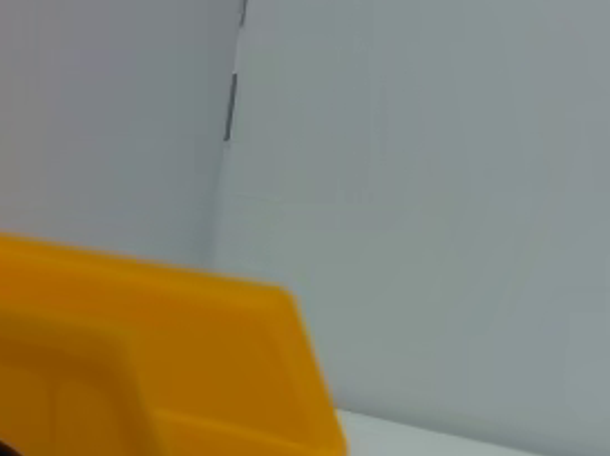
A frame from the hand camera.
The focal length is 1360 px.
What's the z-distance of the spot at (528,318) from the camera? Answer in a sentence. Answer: The range from the camera to the spot at (528,318) is 83.9 centimetres.
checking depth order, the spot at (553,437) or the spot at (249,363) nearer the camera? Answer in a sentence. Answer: The spot at (553,437) and the spot at (249,363) differ in depth, and the closer of them is the spot at (249,363).
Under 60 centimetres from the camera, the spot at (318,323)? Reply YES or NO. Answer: NO
